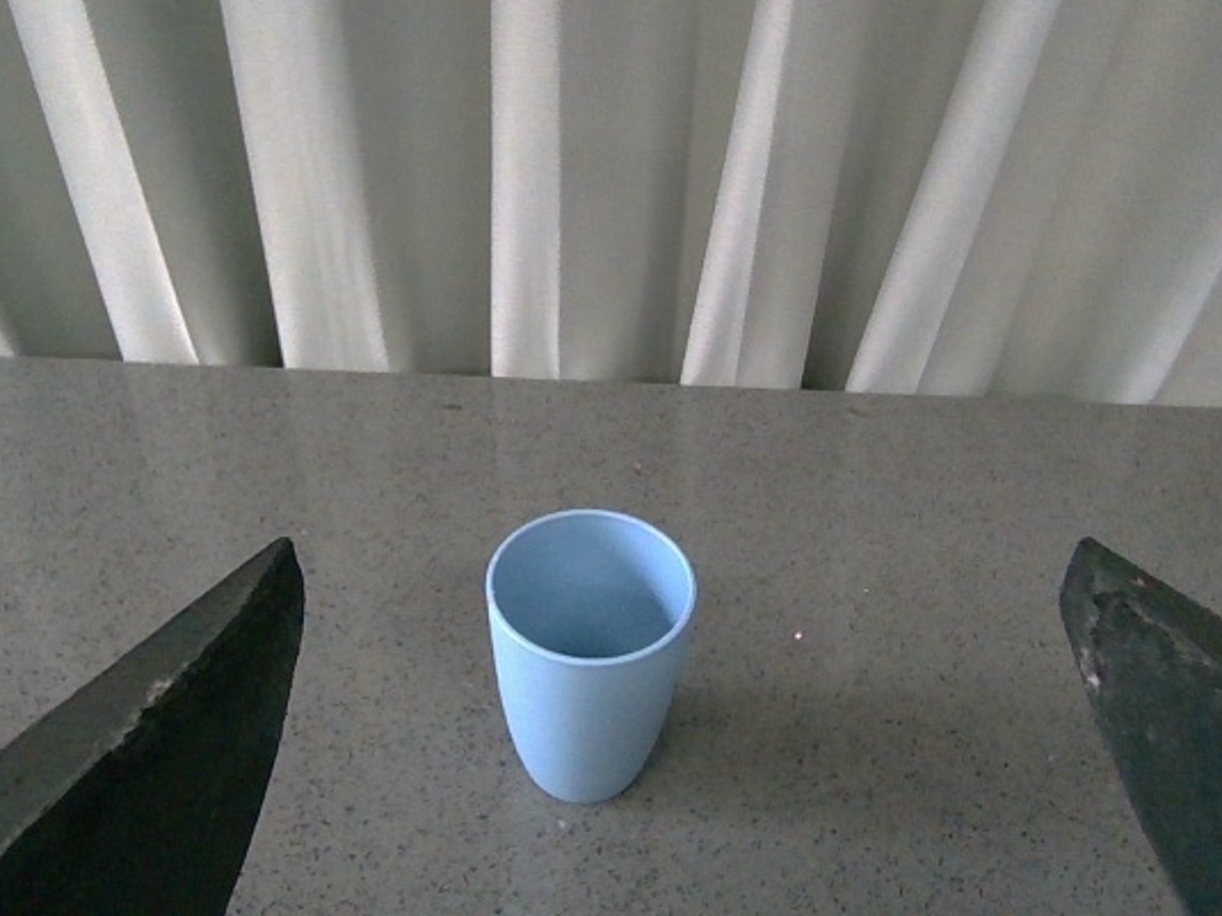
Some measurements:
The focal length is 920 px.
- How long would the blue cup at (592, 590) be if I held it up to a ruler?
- Around 4.6in
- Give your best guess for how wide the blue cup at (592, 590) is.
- Around 2.7in
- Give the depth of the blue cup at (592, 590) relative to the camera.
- Around 15.2in
